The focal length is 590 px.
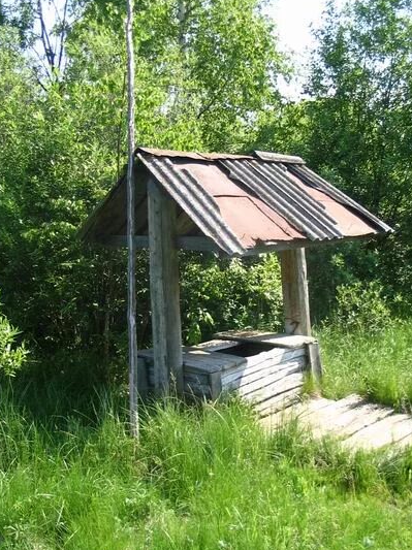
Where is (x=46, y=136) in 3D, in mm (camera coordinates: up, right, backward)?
(1456, -1675, -6212)

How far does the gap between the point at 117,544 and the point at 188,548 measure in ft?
1.24

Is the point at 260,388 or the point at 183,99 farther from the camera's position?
the point at 183,99

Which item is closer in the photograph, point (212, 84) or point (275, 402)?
point (275, 402)

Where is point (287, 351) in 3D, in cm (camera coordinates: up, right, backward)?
(-73, 78, -559)

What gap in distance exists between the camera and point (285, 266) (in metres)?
6.20

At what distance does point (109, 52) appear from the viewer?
6.04m

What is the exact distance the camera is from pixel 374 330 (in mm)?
7294

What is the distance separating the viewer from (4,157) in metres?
6.89

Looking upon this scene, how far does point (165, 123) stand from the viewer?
691cm

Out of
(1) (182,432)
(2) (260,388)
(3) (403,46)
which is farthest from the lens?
(3) (403,46)

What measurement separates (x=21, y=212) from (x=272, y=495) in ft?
13.2

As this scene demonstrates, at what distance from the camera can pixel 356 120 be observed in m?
10.7

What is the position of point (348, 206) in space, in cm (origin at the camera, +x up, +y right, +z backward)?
(71, 149, -617)

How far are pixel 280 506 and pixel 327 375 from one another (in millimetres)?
2775

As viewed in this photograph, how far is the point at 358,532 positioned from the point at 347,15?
389 inches

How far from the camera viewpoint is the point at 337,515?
333 centimetres

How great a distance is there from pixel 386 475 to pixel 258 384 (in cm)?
153

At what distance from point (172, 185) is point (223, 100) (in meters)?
10.4

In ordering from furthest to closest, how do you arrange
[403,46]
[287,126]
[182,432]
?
1. [287,126]
2. [403,46]
3. [182,432]

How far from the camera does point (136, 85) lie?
591 cm

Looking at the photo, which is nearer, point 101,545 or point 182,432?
point 101,545

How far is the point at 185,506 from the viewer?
3534 millimetres
